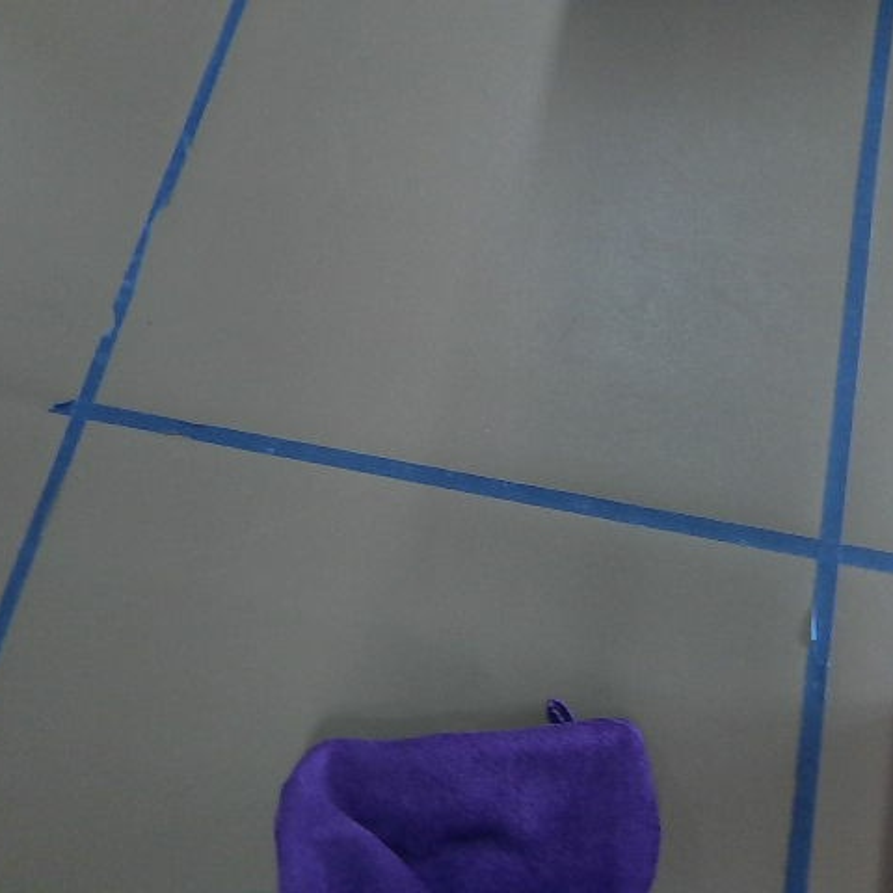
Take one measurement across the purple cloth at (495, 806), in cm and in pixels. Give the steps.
Actual size ≈ 16.3 cm
Opposite edges: (281, 806), (655, 806)
Apparent size = 655 - 281 = 374 px
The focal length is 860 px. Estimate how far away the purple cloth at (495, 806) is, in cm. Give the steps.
Depth = focal length · actual size / apparent size = 860 · 16.3 / 374 = 37.5 cm
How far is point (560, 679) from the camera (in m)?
0.413
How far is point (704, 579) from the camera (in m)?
0.421
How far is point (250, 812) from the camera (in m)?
0.406
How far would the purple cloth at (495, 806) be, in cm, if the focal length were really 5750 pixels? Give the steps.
Depth = focal length · actual size / apparent size = 5750 · 16.3 / 374 = 250.6 cm
